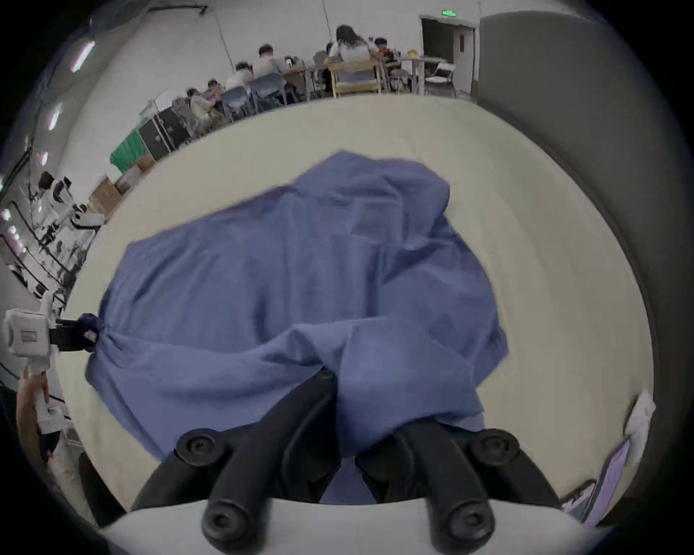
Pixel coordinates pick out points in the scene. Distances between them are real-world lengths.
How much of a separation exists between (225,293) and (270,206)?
136 mm

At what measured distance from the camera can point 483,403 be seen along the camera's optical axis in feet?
0.388

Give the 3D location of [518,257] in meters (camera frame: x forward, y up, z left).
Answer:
(0.179, 0.023, -0.193)

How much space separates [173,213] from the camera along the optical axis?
343mm

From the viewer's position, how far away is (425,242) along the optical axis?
209mm

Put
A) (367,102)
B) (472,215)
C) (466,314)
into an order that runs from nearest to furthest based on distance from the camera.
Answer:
(466,314) < (472,215) < (367,102)

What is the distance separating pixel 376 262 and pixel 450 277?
84 millimetres

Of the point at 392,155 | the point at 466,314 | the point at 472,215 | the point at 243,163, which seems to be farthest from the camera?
the point at 243,163

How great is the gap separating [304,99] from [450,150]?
3485 millimetres

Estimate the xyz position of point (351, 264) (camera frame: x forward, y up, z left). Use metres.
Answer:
(0.224, 0.015, -0.006)

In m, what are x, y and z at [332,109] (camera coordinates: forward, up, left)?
(0.590, 0.616, 0.053)

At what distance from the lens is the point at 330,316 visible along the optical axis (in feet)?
0.656

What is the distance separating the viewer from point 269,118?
70.0 centimetres

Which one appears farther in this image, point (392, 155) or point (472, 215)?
point (392, 155)

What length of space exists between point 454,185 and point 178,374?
449 mm

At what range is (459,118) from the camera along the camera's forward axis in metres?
0.443

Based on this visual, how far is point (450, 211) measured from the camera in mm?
225

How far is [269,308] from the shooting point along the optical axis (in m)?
0.220

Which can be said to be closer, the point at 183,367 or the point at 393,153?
the point at 183,367

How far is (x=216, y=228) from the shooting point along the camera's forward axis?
28.2 cm

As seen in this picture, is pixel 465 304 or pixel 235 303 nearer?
pixel 465 304

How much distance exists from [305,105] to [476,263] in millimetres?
1038

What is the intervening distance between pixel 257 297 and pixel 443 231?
223 millimetres
